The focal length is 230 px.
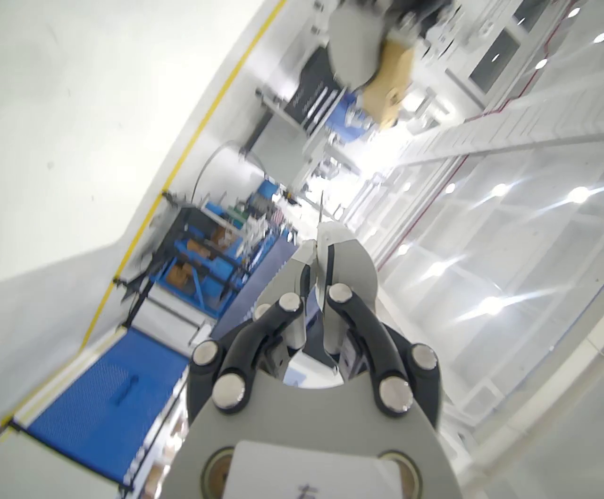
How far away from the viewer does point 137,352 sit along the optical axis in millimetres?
2440

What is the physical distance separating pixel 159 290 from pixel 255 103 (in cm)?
237.6

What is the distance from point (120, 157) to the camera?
36.6cm

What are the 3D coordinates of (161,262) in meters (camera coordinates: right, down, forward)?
(-1.509, 0.220, 2.185)

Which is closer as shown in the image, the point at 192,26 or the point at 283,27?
the point at 192,26

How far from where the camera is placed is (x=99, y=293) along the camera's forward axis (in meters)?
1.81

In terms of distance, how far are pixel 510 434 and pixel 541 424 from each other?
0.50 metres

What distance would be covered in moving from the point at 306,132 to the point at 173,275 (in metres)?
2.27

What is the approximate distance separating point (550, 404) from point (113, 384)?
219.05 inches

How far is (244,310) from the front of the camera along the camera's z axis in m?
2.04

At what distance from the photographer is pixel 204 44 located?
0.37m

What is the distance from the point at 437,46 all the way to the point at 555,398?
17.558ft

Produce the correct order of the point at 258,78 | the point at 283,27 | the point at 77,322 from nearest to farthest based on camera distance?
the point at 77,322
the point at 283,27
the point at 258,78

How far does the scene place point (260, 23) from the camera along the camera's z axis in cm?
160.8

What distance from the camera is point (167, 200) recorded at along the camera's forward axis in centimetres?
183.9

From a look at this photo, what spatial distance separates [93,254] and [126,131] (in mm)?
1689

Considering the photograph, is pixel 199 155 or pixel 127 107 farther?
pixel 199 155

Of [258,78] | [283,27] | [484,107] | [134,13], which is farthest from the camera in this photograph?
[484,107]

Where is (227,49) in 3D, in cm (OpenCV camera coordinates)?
(-16.9, -37.8, 42.4)

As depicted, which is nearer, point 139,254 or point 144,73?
point 144,73

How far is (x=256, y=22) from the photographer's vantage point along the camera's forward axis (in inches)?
61.99

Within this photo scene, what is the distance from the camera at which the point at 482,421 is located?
3.43m

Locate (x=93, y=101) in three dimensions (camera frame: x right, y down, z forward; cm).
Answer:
(-28.6, -17.9, 26.1)
